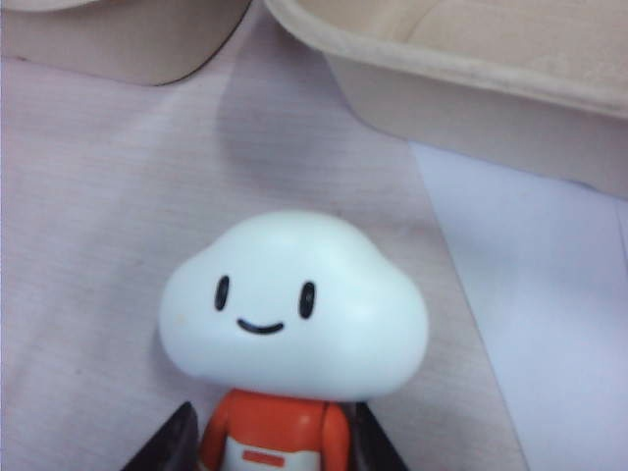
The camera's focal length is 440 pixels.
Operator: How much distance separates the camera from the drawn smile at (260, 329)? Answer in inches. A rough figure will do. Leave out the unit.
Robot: 3
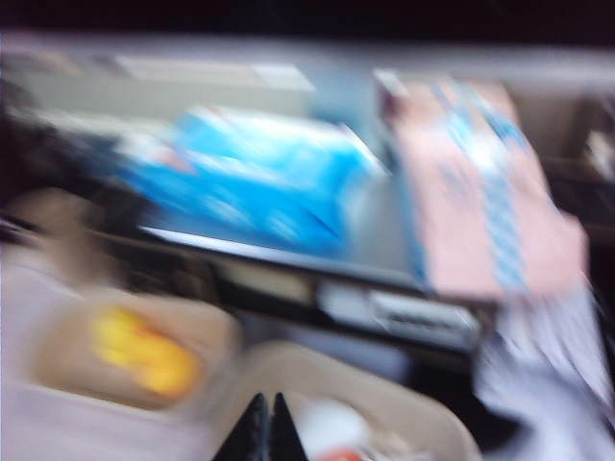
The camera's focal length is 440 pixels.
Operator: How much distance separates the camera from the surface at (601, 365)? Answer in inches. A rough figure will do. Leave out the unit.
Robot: 12
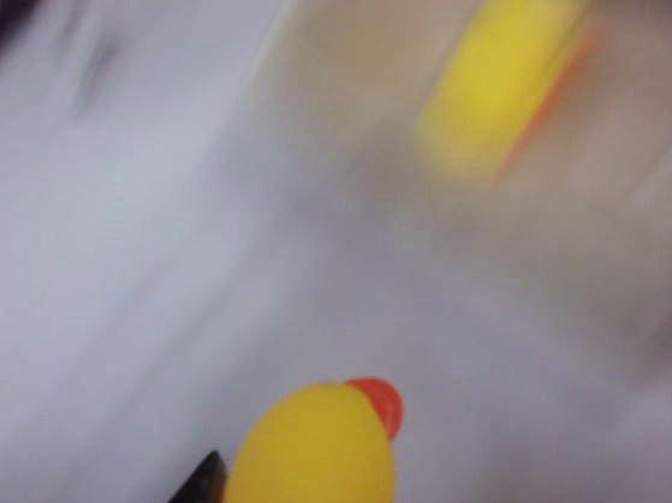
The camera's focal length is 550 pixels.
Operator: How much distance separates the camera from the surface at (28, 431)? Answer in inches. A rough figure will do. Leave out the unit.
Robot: 7
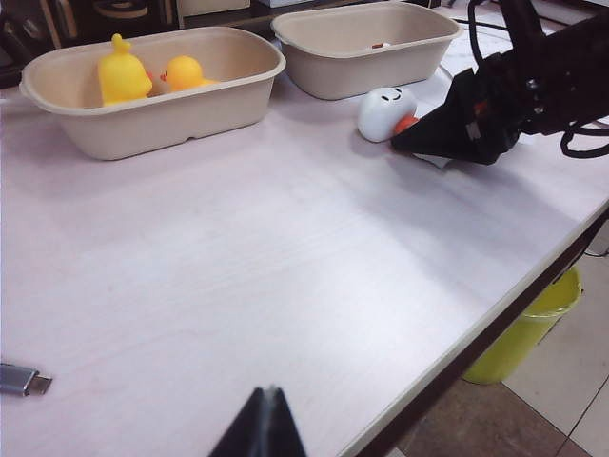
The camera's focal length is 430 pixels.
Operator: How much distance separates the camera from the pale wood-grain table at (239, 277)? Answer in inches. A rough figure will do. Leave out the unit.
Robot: 10
